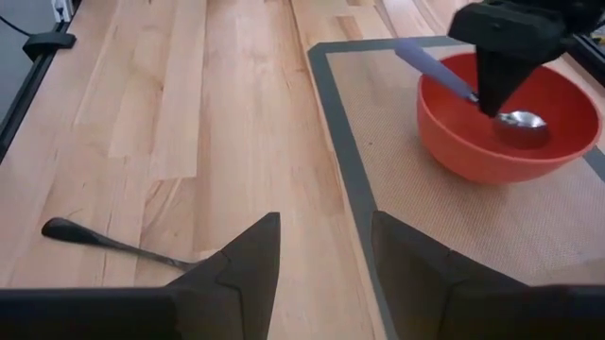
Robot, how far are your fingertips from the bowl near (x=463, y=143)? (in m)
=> The Euclidean distance from the gripper fingertips to the bowl is 0.188 metres.
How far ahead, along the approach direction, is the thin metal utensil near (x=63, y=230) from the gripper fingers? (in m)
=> In the gripper's forward direction, the gap from the tips to the thin metal utensil near (x=63, y=230) measures 0.137 metres.
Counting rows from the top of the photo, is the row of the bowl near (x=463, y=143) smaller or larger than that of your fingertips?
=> The row number is smaller for the bowl near (x=463, y=143).
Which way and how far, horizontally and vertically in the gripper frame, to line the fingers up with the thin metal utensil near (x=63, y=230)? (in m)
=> The alignment correction needed for the thin metal utensil near (x=63, y=230) in the gripper frame is 0.220 metres left and 0.087 metres down.
